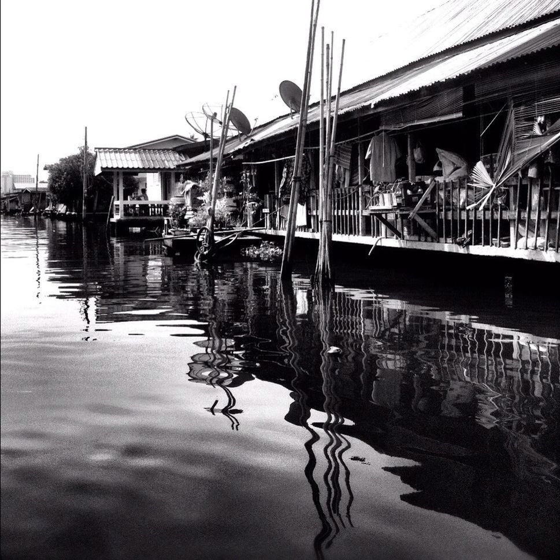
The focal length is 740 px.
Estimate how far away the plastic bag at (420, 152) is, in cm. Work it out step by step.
Opposite edges: (417, 142), (421, 164)
Real size ≈ 35.4 cm
Size in pixels = √((421 - 417)² + (164 - 142)²) = 22 px
Depth = focal length · real size / size in pixels = 740 · 35.4 / 22 = 1190.7 cm
